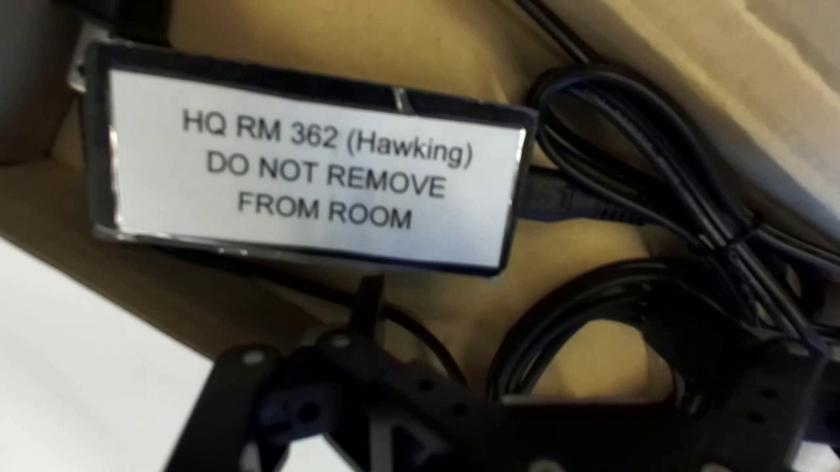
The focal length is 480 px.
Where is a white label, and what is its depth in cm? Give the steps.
Position in the image: (249, 166)
Endpoints: (112, 150), (511, 208)
Span in the image = sqrt((511 - 112)^2 + (208 - 150)^2) = 403 px
Actual span ≈ 10.3 cm
Distance from the camera = focal length * actual span / span in the image = 480 * 10.3 / 403 = 12.3 cm
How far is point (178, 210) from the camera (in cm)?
12.5
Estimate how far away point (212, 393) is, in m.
0.10
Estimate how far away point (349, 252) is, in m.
0.13
